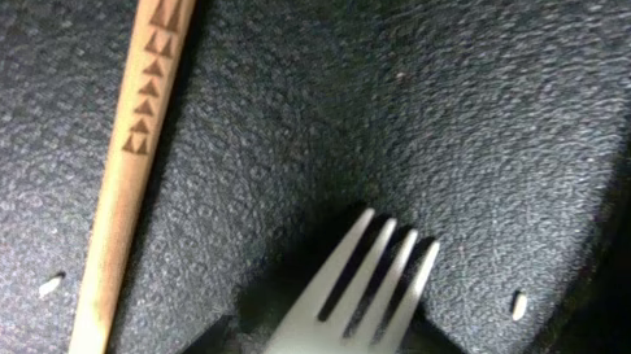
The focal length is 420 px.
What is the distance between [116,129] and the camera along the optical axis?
0.080m

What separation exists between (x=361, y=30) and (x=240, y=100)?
2.5cm

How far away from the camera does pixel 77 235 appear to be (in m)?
0.093

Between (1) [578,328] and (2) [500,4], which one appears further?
(1) [578,328]

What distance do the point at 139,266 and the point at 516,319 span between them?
85mm

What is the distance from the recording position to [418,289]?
0.088m

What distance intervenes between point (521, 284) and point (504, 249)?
0.010 meters

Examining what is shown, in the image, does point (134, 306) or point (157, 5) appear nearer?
point (157, 5)

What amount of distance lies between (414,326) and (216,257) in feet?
0.147

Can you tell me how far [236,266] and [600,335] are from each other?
78mm

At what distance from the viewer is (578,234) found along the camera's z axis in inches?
3.22

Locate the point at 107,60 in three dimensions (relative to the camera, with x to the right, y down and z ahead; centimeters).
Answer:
(-3.7, -2.1, 7.6)

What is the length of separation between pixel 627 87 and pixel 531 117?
0.051 ft

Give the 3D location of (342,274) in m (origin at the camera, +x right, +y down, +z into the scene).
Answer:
(0.006, 0.020, 0.087)

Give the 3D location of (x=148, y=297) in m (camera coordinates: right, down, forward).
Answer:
(-0.039, 0.028, 0.099)

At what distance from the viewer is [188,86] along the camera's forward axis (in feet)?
0.251

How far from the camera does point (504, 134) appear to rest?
7.5cm

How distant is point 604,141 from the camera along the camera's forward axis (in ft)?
0.243

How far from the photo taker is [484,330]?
3.70 inches

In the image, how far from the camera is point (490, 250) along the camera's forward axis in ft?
0.281
